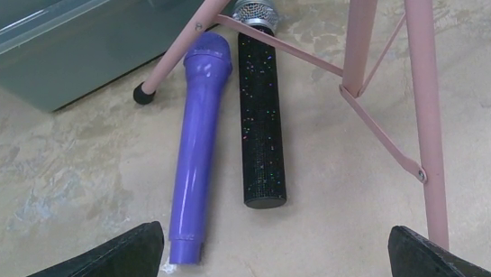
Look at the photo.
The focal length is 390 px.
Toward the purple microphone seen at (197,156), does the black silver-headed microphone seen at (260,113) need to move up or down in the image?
Down
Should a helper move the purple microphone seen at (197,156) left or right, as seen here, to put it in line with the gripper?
Right
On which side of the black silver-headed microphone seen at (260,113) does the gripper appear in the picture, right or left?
Right
